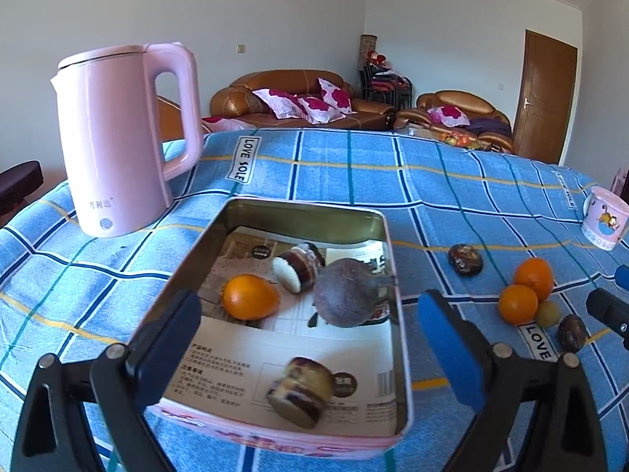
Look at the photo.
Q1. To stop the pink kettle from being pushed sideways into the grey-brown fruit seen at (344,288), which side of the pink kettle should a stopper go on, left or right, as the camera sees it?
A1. right

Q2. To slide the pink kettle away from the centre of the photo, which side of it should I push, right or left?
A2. right

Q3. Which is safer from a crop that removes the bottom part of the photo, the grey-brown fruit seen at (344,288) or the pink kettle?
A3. the pink kettle

